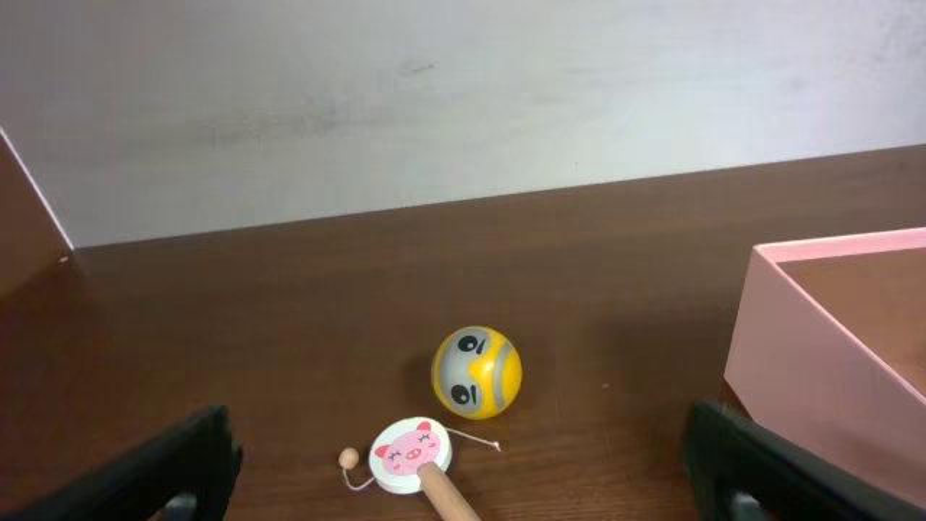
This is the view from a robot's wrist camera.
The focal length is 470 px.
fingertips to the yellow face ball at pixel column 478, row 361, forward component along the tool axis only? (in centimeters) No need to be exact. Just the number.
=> 16
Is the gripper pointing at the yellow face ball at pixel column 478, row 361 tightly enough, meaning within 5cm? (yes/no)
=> No.
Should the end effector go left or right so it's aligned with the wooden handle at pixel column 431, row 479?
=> left
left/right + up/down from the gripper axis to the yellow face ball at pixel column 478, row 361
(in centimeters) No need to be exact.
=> 1 to the right, 10 down
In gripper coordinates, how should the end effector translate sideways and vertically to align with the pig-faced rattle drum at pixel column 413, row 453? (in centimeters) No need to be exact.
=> 3 to the left, 15 down
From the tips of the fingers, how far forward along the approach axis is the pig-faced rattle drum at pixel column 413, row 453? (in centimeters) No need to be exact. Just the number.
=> 13
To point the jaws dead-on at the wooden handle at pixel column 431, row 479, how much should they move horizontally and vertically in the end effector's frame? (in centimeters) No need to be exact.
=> 2 to the left, 15 down
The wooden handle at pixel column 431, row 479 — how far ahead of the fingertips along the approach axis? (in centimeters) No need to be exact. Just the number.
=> 11
